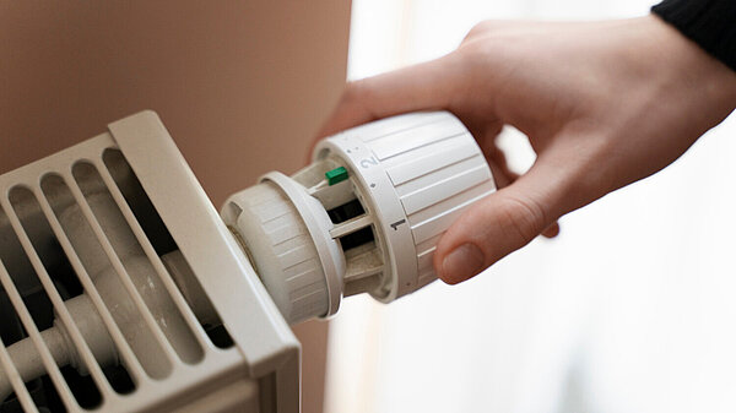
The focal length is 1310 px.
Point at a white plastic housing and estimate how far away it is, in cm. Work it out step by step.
Position in the image: (384, 219)
Edges: (259, 271), (477, 146)
Apparent span = √((477 − 259)² + (271 − 146)²) = 251 px
True span ≈ 8.2 cm
Depth = focal length × true span ÷ apparent span = 1310 × 8.2 ÷ 251 = 42.8 cm
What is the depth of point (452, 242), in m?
0.429
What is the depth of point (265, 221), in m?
0.414
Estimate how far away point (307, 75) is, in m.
0.536
